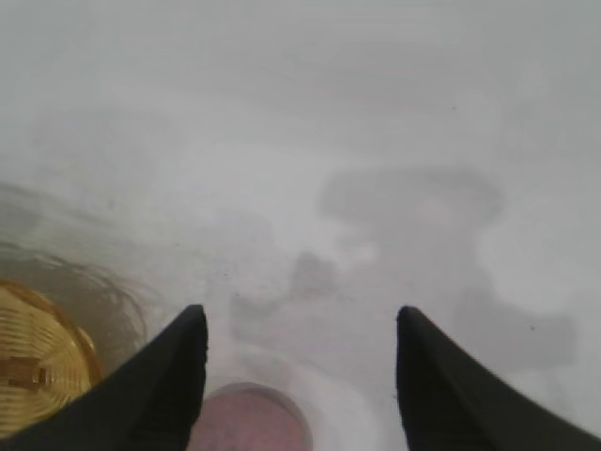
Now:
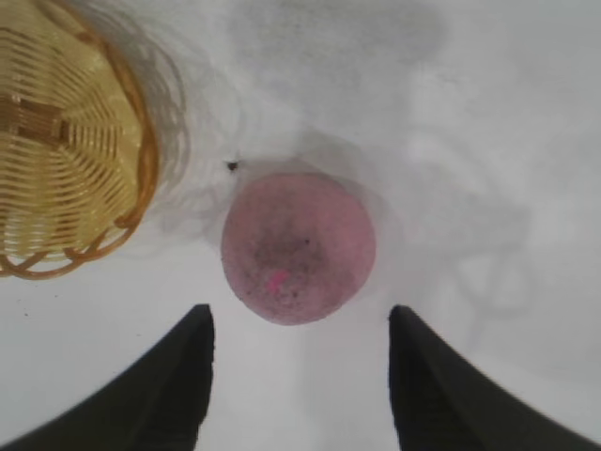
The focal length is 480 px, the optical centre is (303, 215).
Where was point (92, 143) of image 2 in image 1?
[63, 381]
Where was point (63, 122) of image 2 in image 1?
[41, 369]
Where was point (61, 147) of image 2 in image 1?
[40, 390]
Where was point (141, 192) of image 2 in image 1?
hidden
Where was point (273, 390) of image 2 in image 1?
out of view
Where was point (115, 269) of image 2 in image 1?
out of view
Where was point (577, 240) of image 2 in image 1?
hidden
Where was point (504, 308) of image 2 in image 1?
out of view
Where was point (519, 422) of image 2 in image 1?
on the gripper
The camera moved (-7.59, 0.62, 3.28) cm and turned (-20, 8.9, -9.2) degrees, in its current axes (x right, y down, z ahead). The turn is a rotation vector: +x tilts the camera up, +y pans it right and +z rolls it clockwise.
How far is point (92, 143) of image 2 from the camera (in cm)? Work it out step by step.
Match in image 1: (63, 381)
Lens distortion: small
Without the rotation = (63, 381) rotated by (20, -8.9, 9.2) degrees = (-37, 167)
Shift in x = -37 - 92 = -129 px
Pixels from centre = -37 - 303 = -340 px
Depth = (focal length · move right - pixels from centre · move ahead) / shift = (480 · (-7.59) - (-340) · 3.28) / (-129) = (-3643.2 - (-1115.2)) / (-129) = -2528 / (-129) = 19.6 cm
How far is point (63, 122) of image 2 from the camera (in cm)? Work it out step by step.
Match in image 1: (41, 369)
Lens distortion: small
Without the rotation = (41, 369) rotated by (20, -8.9, 9.2) degrees = (-64, 151)
Shift in x = -64 - 63 = -127 px
Pixels from centre = -64 - 303 = -367 px
Depth = (focal length · move right - pixels from centre · move ahead) / shift = (480 · (-7.59) - (-367) · 3.28) / (-127) = (-3643.2 - (-1203.76)) / (-127) = -2439.44 / (-127) = 19.2 cm
